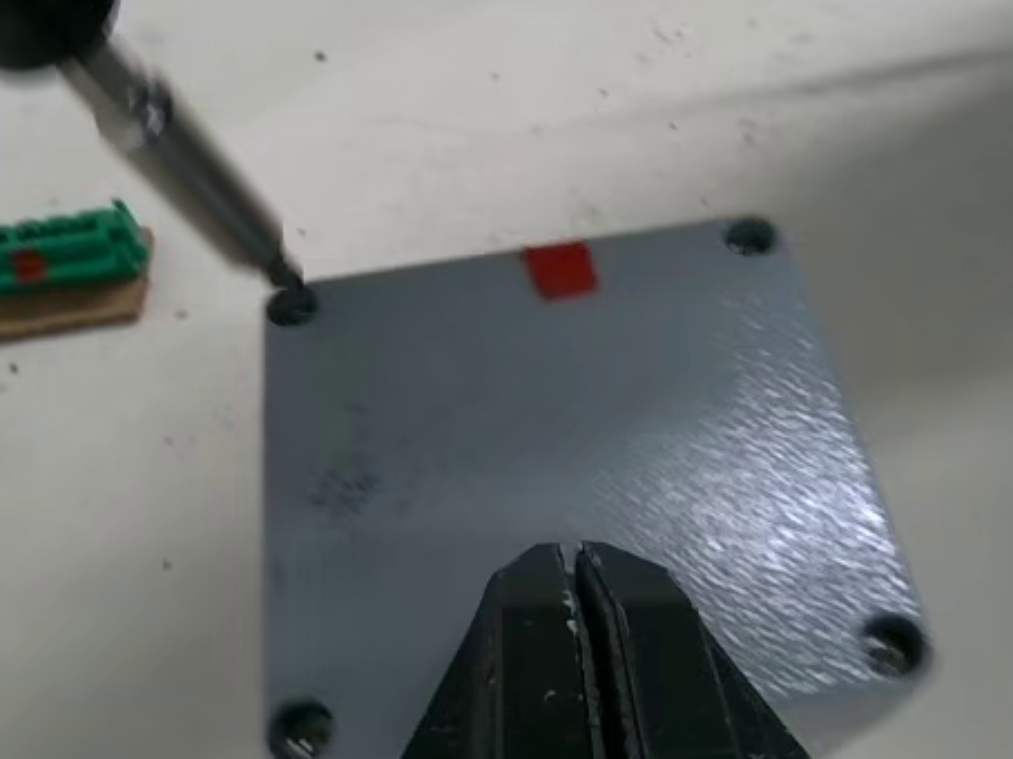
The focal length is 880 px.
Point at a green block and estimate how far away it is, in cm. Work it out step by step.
Position in the image: (94, 246)
Endpoints: (27, 222), (39, 288)
Apparent size = sqrt((39 - 27)**2 + (288 - 222)**2) = 67 px
True size ~ 1.5 cm
Depth = focal length * true size / apparent size = 880 * 1.5 / 67 = 19.7 cm
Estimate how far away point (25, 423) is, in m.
0.19
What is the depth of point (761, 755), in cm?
6.5
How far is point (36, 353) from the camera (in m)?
0.20
